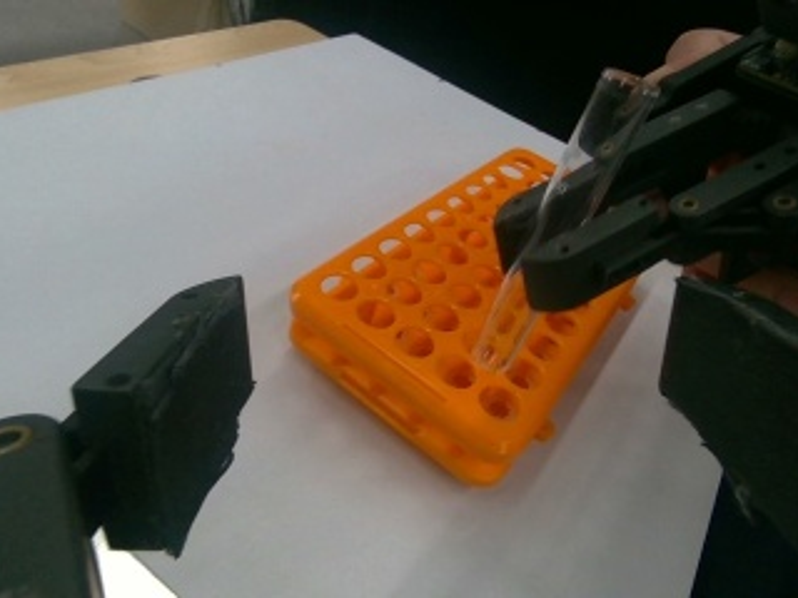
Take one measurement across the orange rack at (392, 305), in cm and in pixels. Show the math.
Real size ≈ 14.0 cm
Edge pixels: (398, 218), (548, 438)
Size in pixels = sqrt((548 - 398)^2 + (438 - 218)^2) = 266 px
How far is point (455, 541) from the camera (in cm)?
23.2
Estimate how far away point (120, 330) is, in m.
0.269
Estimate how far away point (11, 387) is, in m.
0.235
